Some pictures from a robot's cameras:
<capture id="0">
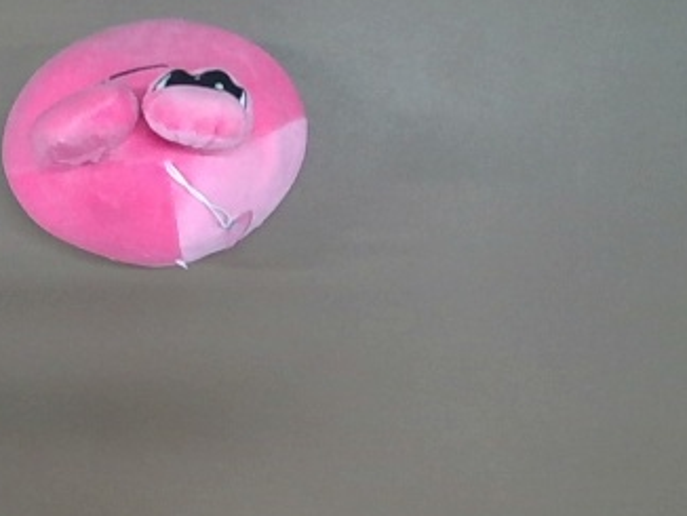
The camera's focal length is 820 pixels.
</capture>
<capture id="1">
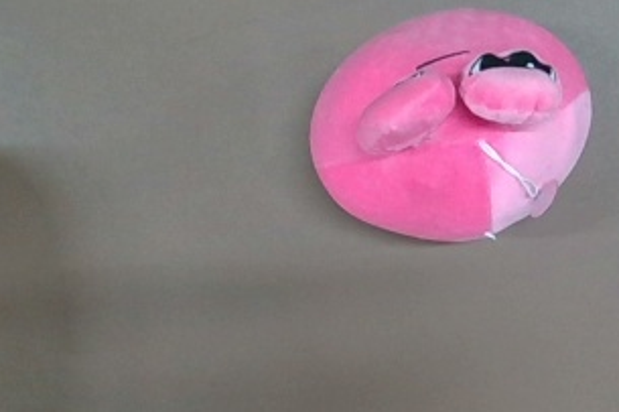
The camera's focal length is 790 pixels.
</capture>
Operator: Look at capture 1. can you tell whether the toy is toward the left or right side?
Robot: right
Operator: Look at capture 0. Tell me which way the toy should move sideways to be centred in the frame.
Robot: right
